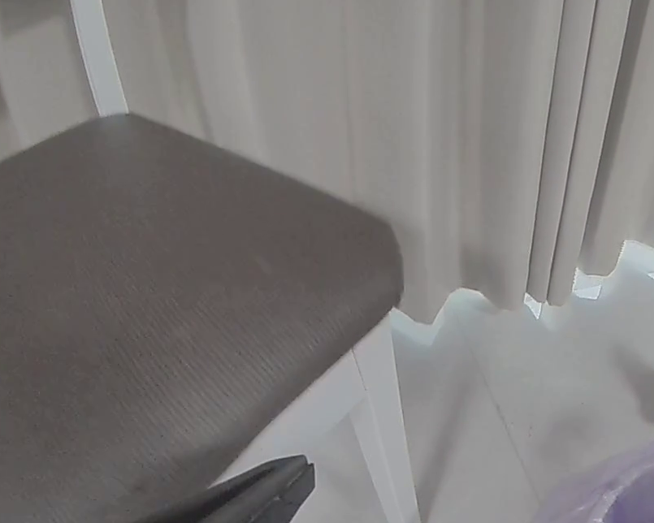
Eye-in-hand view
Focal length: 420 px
How far from the camera would you say point [200, 16] is?
[1] 416 millimetres [2] 47 millimetres [3] 97 millimetres [4] 201 millimetres
Answer: [1]
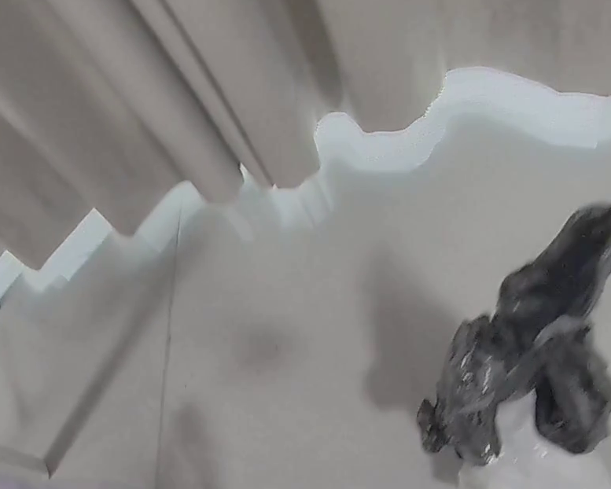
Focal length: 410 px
How far from the camera would you say point [456, 74] is?
[1] 152 millimetres [2] 227 millimetres [3] 338 millimetres [4] 504 millimetres
Answer: [4]
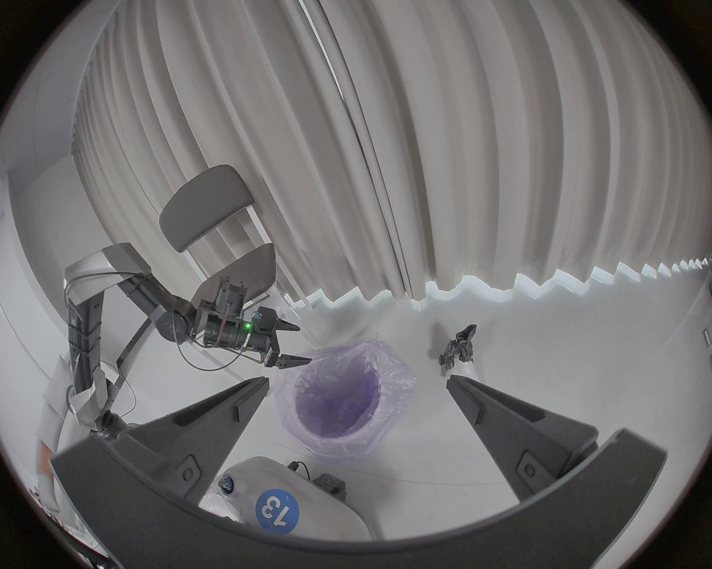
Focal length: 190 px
How far from the camera would you say point [372, 428] is?
[1] 2443 millimetres [2] 317 millimetres [3] 1236 millimetres [4] 626 millimetres
Answer: [2]
